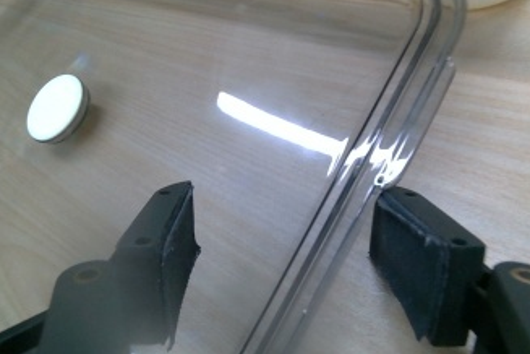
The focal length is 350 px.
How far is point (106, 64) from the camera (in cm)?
19.3
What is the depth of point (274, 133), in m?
0.137
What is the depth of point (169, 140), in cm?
15.4
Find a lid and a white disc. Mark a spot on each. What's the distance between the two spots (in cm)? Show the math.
Lid: pixel (266, 93), depth ≈ 14.7 cm
White disc: pixel (59, 107), depth ≈ 17.2 cm
Difference in the image plane ≈ 10.0 cm
Depth difference = 17.2 - 14.7 = 2.5 cm
Distance = √(difference in the image plane² + depth difference²) = √(10.0² + 2.5²) = 10.3 cm
